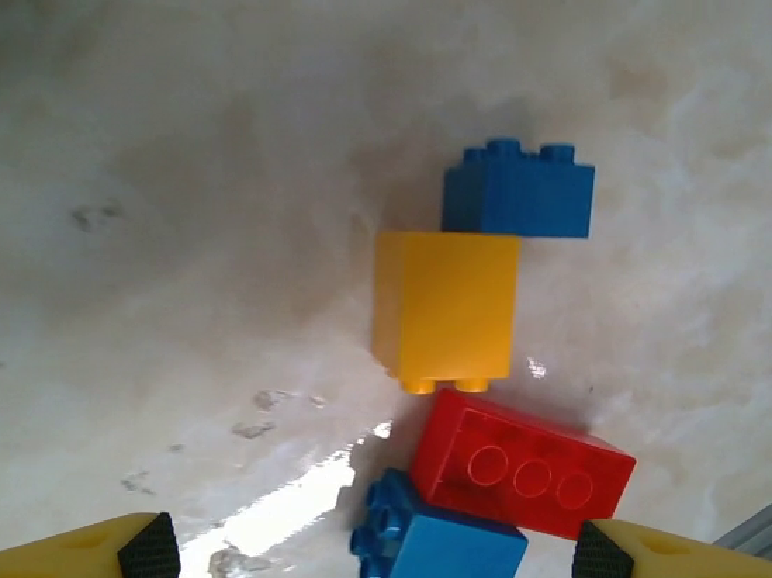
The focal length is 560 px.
(1) Using the blue brick located at (518, 190) as the origin, is the yellow brick located at (443, 305) up or down along the image's vertical axis? Return JSON.
Solution: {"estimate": "down"}
(2) From the yellow brick located at (443, 305), in which camera directions and by how much does the red brick located at (522, 463) lie? Left/right, up/down, forward/back please. Use millimetres. Use signs: + is left and down and forward. Return JSON.
Solution: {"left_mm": -27, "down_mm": 46, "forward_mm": 24}
(3) what sideways direction should the blue brick located at (518, 190) move in to be centred in the image horizontally? Return JSON.
Solution: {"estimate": "left"}
